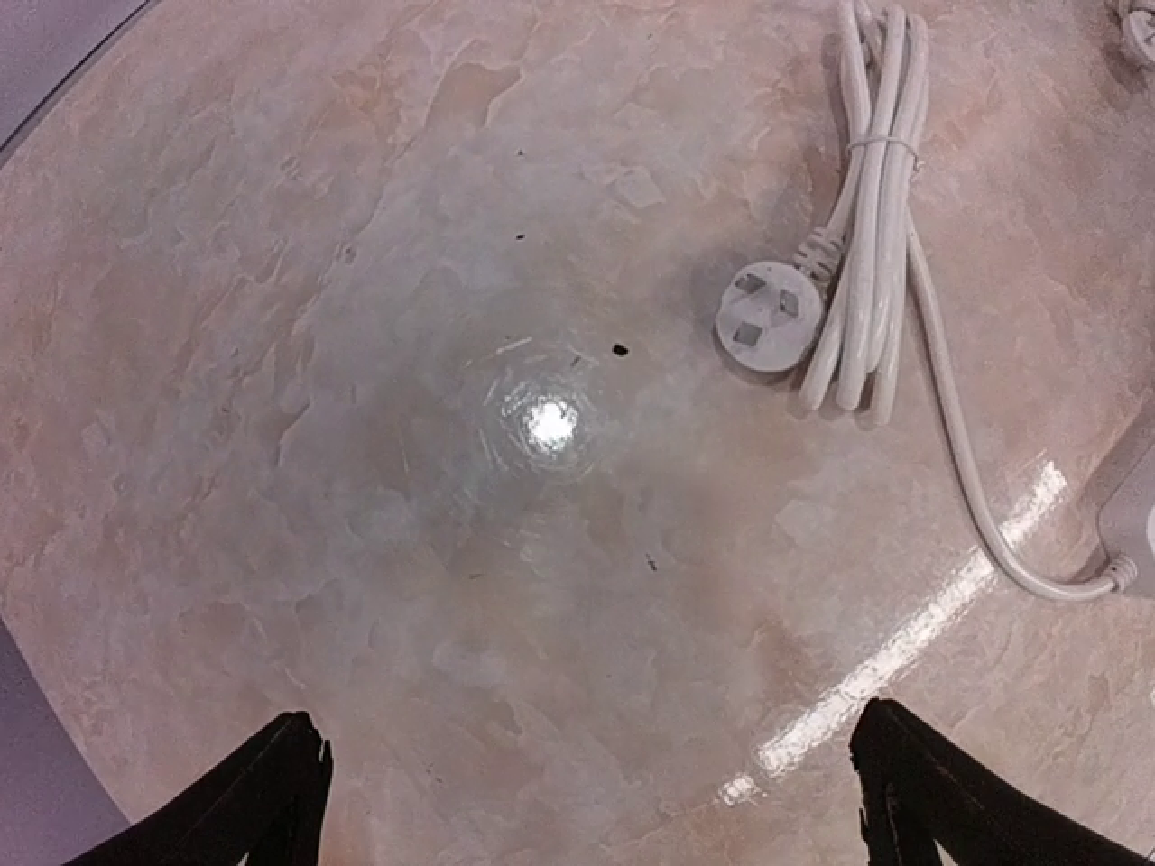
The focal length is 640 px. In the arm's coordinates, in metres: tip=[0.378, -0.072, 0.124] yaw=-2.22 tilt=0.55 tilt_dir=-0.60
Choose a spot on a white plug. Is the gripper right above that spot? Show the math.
White plug: pixel (767, 320)
Where the gripper would land: (596, 616)
Gap right in the image ≈ 0.056 m
Gap up in the image ≈ 0.093 m
Image right, in the arm's axes = (cos(yaw), sin(yaw)) = (cos(-2.22), sin(-2.22)) = (-0.605, -0.797)
Image up, in the arm's axes = (-sin(yaw), cos(yaw)) = (0.797, -0.605)
Move = gap right × image right + gap up × image up = 0.056 × (-0.605, -0.797) + 0.093 × (0.797, -0.605) = (0.040, -0.101) m
Target = tip + move = (0.378, -0.072) + (0.040, -0.101) = (0.418, -0.173) m
Distance to move = √(0.040² + (-0.101)²) = 0.109 m
Lined up (within 0.02 m)? 0.109 ≥ 0.02, so no
